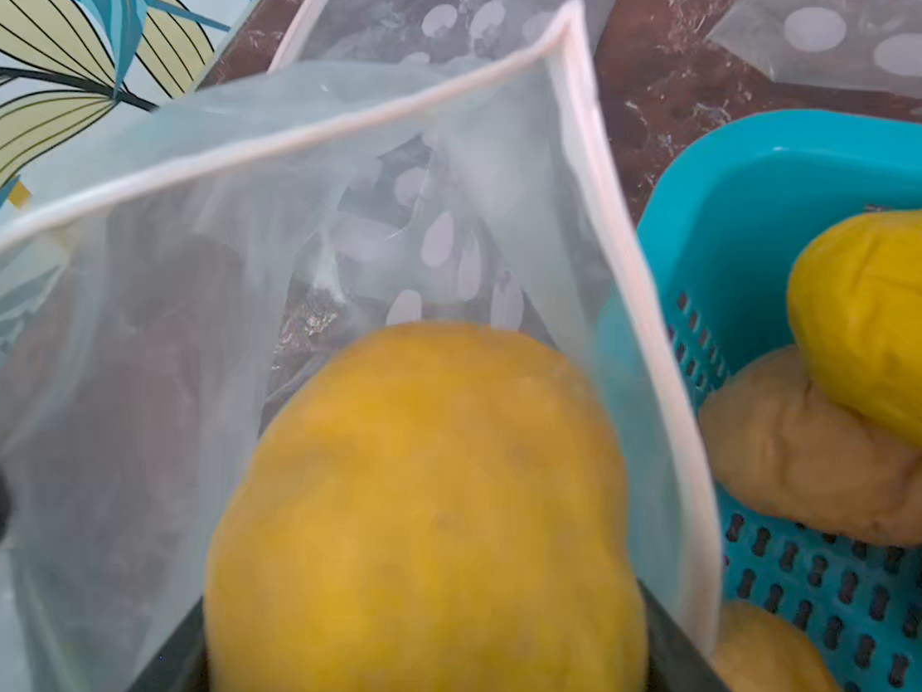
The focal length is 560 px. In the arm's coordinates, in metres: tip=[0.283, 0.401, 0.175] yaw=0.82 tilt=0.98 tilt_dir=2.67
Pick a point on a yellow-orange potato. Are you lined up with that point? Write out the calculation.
Yellow-orange potato: at (418, 526)
Going straight down, the gripper lands at: (427, 602)
Offset right in the image ≈ 0.011 m
Offset up in the image ≈ 0.009 m
Image right, in the arm's axes = (cos(yaw), sin(yaw)) = (cos(0.82), sin(0.82)) = (0.682, 0.731)
Image up, in the arm's axes = (-sin(yaw), cos(yaw)) = (-0.731, 0.682)
Move = offset right × image right + offset up × image up = 0.011 × (0.682, 0.731) + 0.009 × (-0.731, 0.682) = (0.001, 0.014) m
New position = tip + move = (0.283, 0.401) + (0.001, 0.014) = (0.284, 0.415) m
Distance to move = √(0.001² + 0.014²) = 0.014 m
Lined up (within 0.02 m)? 0.014 < 0.02, so yes
